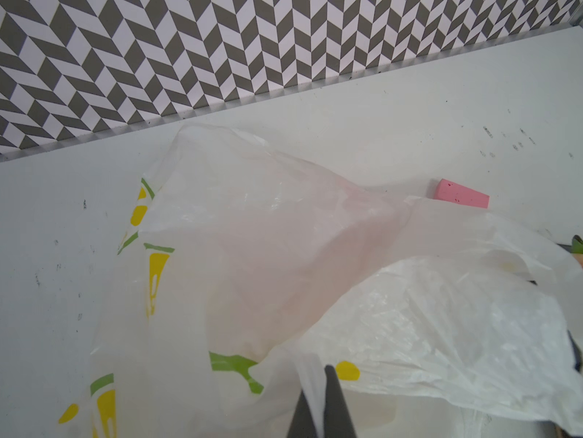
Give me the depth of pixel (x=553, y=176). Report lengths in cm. 32.3
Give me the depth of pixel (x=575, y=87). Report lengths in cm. 39.9
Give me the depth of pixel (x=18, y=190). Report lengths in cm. 35.3
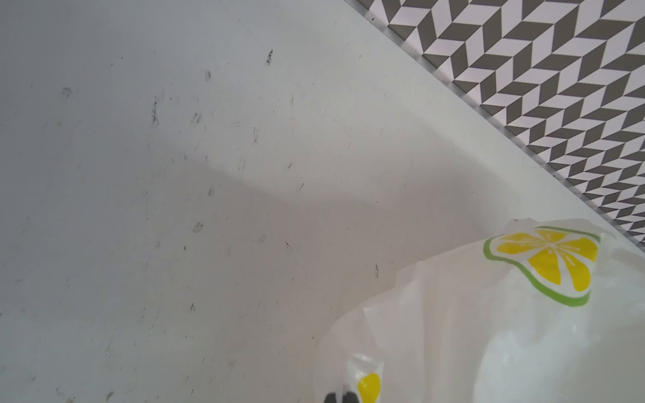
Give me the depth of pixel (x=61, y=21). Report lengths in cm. 18.1
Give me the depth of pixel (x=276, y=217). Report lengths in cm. 20.6
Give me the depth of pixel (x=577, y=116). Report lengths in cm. 36.1
